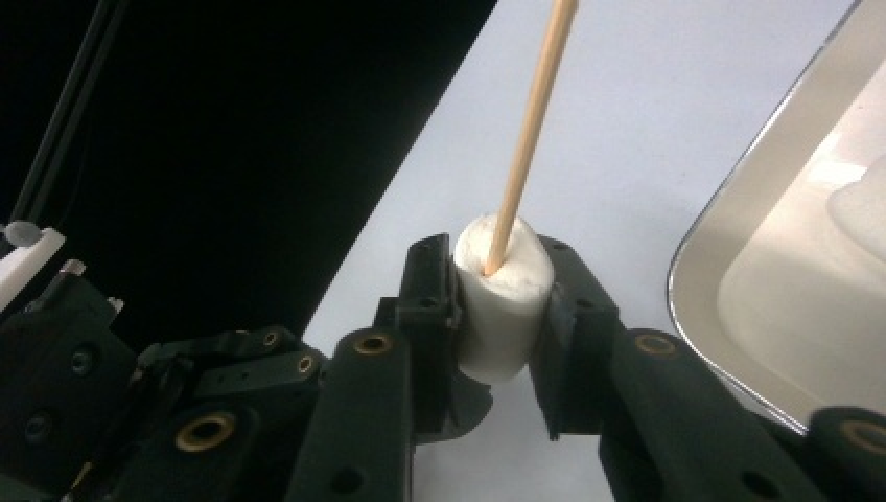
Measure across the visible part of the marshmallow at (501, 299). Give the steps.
Actual size ≈ 1.6 cm
Endpoints: (462, 299), (546, 299)
Size in the image = 546 - 462 = 84 px
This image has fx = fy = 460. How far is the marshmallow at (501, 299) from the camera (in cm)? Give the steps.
Distance from the camera = focal length × actual size / size in the image = 460 × 1.6 / 84 = 8.8 cm
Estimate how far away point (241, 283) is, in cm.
99.2
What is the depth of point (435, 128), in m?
0.392
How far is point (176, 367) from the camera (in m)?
0.148
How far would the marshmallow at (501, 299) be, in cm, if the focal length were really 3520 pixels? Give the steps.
Distance from the camera = focal length × actual size / size in the image = 3520 × 1.6 / 84 = 67.0 cm
